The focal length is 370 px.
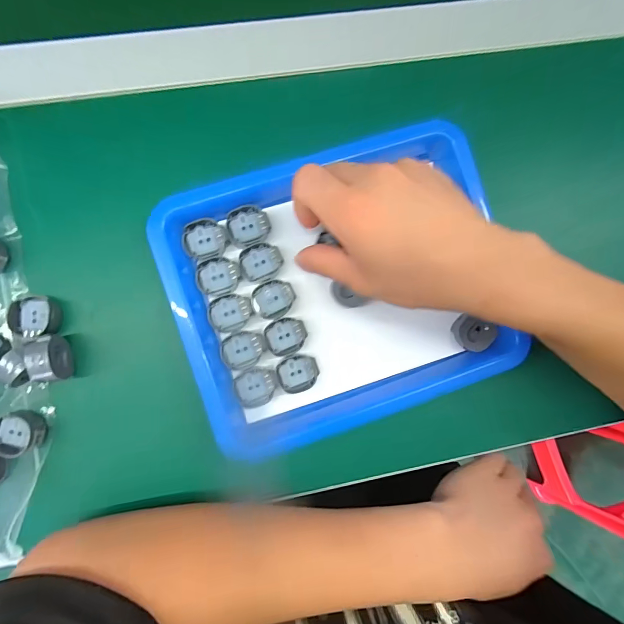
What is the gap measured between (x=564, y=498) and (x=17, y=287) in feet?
3.835

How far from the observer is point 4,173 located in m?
0.241

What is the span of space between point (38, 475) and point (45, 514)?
0.96 inches

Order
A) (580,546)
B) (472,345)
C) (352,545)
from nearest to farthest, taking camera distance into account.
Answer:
1. (352,545)
2. (472,345)
3. (580,546)

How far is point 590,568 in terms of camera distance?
1009 mm

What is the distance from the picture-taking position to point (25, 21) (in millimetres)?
286

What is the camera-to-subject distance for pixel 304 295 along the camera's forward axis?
0.256 meters

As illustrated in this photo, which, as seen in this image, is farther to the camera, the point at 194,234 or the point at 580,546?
the point at 580,546

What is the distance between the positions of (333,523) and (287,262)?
0.570 feet

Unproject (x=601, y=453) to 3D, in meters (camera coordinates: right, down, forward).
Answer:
(0.773, 0.378, 0.977)

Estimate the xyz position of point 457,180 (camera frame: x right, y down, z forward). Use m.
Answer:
(0.102, -0.092, 0.257)

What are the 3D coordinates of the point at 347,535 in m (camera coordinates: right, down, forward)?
(0.022, 0.139, 0.228)

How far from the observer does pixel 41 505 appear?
23.3 centimetres

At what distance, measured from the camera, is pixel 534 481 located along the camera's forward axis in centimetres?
100.3

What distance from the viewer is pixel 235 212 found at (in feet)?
0.804

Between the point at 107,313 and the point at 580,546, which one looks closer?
the point at 107,313

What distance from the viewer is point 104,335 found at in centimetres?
25.4

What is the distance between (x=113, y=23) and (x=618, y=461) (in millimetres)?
1341

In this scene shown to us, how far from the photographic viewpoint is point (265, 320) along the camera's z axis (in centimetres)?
24.8

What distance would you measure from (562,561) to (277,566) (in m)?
1.267

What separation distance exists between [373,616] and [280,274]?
0.765 feet

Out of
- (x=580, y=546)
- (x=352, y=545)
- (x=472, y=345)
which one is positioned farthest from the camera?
(x=580, y=546)

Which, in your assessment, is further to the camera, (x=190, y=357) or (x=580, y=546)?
(x=580, y=546)
